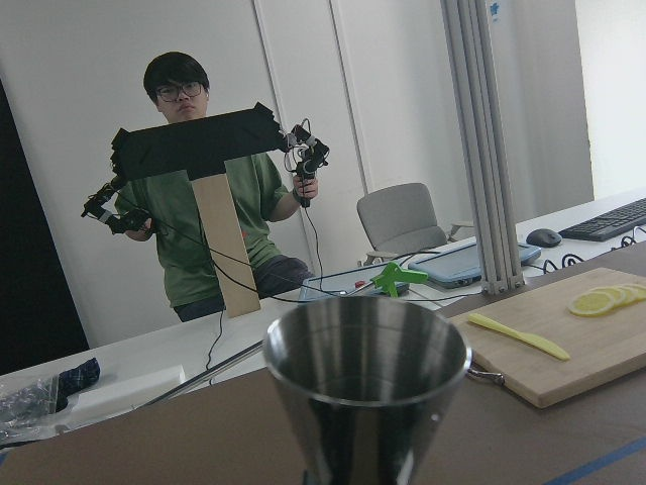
(1) How far from the camera would you say the surface at <215, 230> is? Round it.
Solution: Roughly 4 ft.
(2) How far does the surface at <397, 37> lie from the point of view of this shot? Round it.
Solution: Roughly 9 ft.
(3) How far apart, point to point, are the surface at <298, 75> and the surface at <215, 230>? Round it.
Solution: Roughly 5 ft.
(4) Distance from camera to the surface at <221, 223>: does it exceed 5.7 ft?
Solution: No.
(5) Along the viewing direction, how far away is the surface at <298, 75>? Round it.
Solution: Roughly 8 ft.
(6) Checking: how far is the surface at <58, 148> from my camera right now? Round it.
Solution: Roughly 7 ft.
